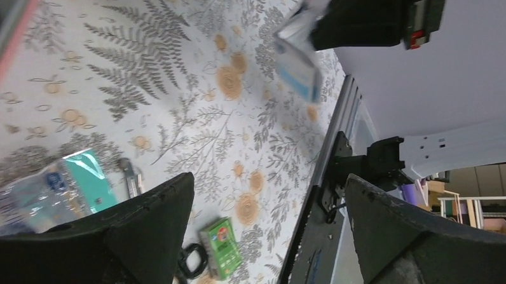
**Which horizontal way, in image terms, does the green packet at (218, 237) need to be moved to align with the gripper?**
right

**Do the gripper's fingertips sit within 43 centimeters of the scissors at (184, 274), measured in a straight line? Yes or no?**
yes

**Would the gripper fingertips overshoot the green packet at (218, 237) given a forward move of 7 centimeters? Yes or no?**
yes

